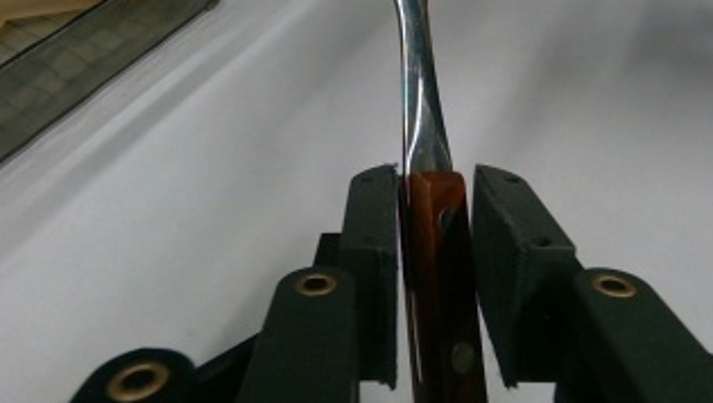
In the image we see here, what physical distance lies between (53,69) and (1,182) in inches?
1.68

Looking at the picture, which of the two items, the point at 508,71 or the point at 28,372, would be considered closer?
the point at 28,372

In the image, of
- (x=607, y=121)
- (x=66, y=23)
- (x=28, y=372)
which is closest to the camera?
(x=28, y=372)

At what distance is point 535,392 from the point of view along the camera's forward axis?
0.474ft

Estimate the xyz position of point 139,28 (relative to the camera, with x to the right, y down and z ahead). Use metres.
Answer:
(-0.086, -0.070, 0.199)

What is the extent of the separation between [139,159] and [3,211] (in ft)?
0.145

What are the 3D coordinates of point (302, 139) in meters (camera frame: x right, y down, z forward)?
(-0.021, -0.024, 0.192)

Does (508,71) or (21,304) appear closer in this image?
(21,304)

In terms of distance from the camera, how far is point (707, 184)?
0.189 meters

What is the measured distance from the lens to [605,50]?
229 millimetres

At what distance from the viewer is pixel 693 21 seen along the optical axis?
24.5 cm

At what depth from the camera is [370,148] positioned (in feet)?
0.628

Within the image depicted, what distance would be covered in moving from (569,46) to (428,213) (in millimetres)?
184

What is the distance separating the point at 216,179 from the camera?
0.181 m

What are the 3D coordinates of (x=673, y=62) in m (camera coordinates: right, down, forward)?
(0.156, -0.068, 0.227)

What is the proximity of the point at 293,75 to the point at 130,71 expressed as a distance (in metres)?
0.066

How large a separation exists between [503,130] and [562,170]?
2.9cm

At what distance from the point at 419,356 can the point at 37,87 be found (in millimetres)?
163

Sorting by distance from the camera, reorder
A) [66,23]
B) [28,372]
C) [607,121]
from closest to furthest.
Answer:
[28,372] → [66,23] → [607,121]

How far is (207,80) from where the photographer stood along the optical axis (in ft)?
0.677

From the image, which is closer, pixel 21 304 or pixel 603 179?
pixel 21 304

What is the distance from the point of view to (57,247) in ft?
0.541

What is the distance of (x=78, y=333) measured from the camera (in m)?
0.151
